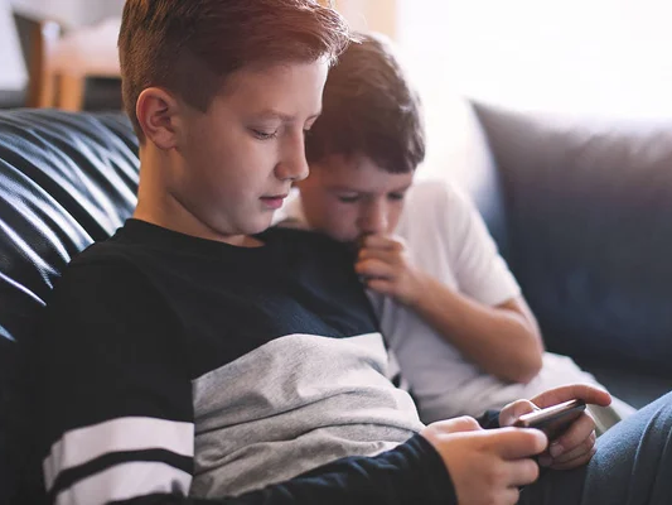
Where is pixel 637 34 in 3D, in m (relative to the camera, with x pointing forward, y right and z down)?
(2.49, 0.91, -0.65)

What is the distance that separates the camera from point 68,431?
654 millimetres

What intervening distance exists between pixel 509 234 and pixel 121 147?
34.9 inches

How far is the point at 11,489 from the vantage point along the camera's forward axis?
0.71 meters

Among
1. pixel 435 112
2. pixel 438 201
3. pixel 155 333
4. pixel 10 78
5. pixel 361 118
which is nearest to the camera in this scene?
pixel 155 333

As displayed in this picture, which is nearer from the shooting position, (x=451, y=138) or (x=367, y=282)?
(x=367, y=282)

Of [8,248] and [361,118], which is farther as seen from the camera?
[361,118]

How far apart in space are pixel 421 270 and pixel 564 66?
1.76 metres

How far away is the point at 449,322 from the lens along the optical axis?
107 centimetres

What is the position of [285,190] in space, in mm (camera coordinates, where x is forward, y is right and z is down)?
(837, -51, -63)

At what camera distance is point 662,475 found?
2.38ft

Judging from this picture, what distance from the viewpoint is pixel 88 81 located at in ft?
8.85

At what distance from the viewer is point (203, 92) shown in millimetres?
794

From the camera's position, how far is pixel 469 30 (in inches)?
107

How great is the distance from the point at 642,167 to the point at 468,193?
0.35 meters

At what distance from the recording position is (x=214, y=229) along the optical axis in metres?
0.86

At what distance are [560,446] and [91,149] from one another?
2.11ft

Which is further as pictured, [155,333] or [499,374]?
[499,374]

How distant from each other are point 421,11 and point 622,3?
64 centimetres

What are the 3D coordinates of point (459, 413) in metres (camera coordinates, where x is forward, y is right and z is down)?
(1.08, 0.16, 0.21)

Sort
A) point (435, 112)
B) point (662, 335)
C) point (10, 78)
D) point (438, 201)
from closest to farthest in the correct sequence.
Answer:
point (438, 201), point (662, 335), point (435, 112), point (10, 78)

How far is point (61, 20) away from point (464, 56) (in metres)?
1.44

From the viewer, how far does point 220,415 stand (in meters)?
0.77
